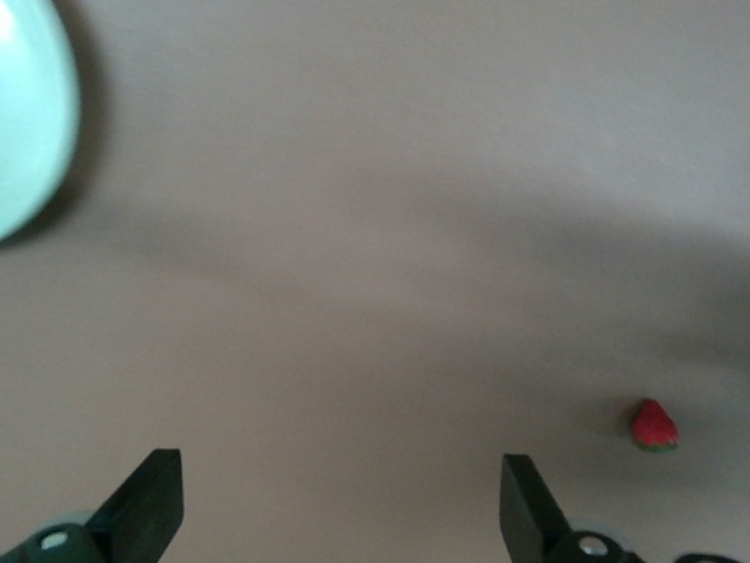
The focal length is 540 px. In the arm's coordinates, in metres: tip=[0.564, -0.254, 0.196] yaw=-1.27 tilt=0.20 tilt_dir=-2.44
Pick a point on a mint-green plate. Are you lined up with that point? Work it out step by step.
Mint-green plate: at (0, 74)
Spot straight below the gripper: (336, 292)
Error right in the image ≈ -0.183 m
Error up in the image ≈ 0.139 m
Image right, in the arm's axes = (cos(yaw), sin(yaw)) = (cos(-1.27), sin(-1.27)) = (0.296, -0.955)
Image up, in the arm's axes = (-sin(yaw), cos(yaw)) = (0.955, 0.296)
Move = error right × image right + error up × image up = -0.183 × (0.296, -0.955) + 0.139 × (0.955, 0.296) = (0.079, 0.216) m
New position = tip + move = (0.564, -0.254) + (0.079, 0.216) = (0.643, -0.038) m
Distance to move = √(0.079² + 0.216²) = 0.230 m
Lined up (within 0.02 m)? 0.230 ≥ 0.02, so no
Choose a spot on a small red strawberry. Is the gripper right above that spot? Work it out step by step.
Small red strawberry: at (654, 429)
Spot straight below the gripper: (336, 292)
Error right in the image ≈ 0.221 m
Error up in the image ≈ -0.105 m
Image right, in the arm's axes = (cos(yaw), sin(yaw)) = (cos(-1.27), sin(-1.27)) = (0.296, -0.955)
Image up, in the arm's axes = (-sin(yaw), cos(yaw)) = (0.955, 0.296)
Move = error right × image right + error up × image up = 0.221 × (0.296, -0.955) + (-0.105) × (0.955, 0.296) = (-0.035, -0.242) m
New position = tip + move = (0.564, -0.254) + (-0.035, -0.242) = (0.529, -0.496) m
Distance to move = √((-0.035)² + (-0.242)²) = 0.245 m
Lined up (within 0.02 m)? 0.245 ≥ 0.02, so no
